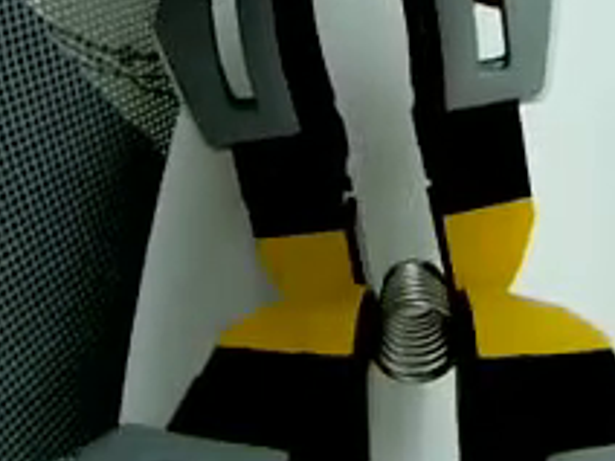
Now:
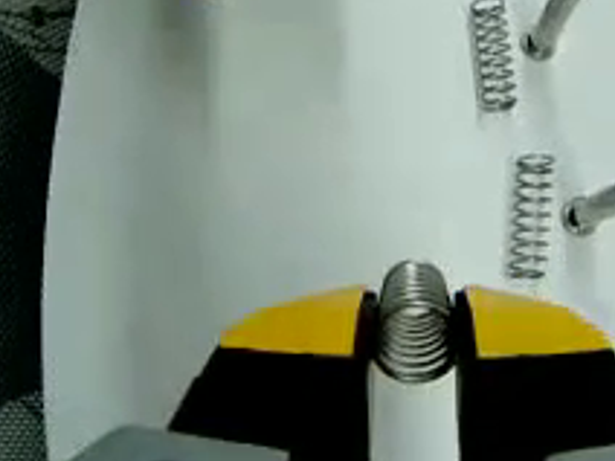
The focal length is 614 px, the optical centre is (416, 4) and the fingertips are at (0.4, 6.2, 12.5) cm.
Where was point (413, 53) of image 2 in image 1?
[590, 204]
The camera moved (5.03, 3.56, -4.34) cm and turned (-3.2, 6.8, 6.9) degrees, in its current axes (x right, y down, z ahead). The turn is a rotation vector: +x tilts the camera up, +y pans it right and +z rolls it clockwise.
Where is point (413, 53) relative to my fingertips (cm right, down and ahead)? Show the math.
Same point in image 1: (590, 204)
Lens distortion: too large to triangulate
Estimated depth ~ 27.3 cm
Right of the camera = (x - centre x) * depth / focal length = (413 - 416) * 27.3 / 614 = -0.1 cm
Down from the camera = (y - centre y) * depth / focal length = (53 - 4) * 27.3 / 614 = 2.2 cm
From the fingertips = (right, down, depth) - fingertips = (-0.1, 2.2, 27.3) - (0.4, 6.2, 12.5) = (-0.5, -4.0, 14.8) cm
If I closed now, would that point be between the fingertips? no
